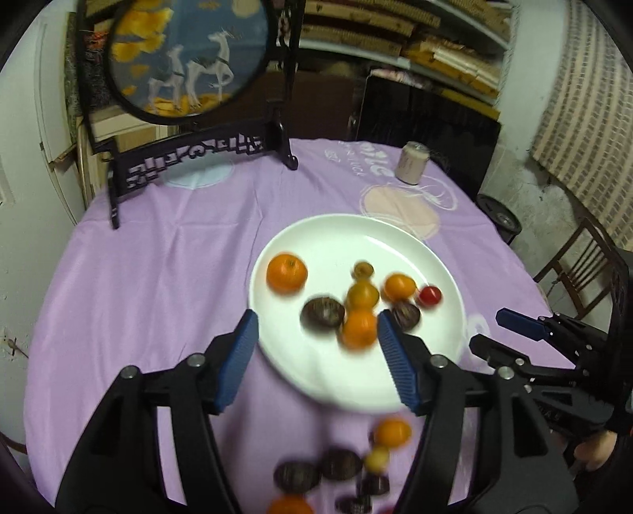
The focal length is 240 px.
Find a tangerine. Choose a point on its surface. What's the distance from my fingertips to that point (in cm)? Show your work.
Where the fingertips would meet: at (316, 314), depth ≈ 13.1 cm
Tangerine: at (287, 272), depth ≈ 25.2 cm
Ahead = object depth - fingertip depth = 25.2 - 13.1 = 12.1 cm
Right of the fingertips ≈ -3.1 cm
Down from the fingertips ≈ -1.3 cm
Distance = √(ahead² + right² + down²) = √(12.1² + (-3.1)² + (-1.3)²) = 12.6 cm
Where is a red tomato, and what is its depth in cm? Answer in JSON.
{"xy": [429, 297], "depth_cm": 26.7}
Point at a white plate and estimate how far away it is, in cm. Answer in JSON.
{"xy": [339, 377], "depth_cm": 21.4}
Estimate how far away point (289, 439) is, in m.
0.169
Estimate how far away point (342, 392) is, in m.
0.194
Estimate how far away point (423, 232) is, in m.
0.395
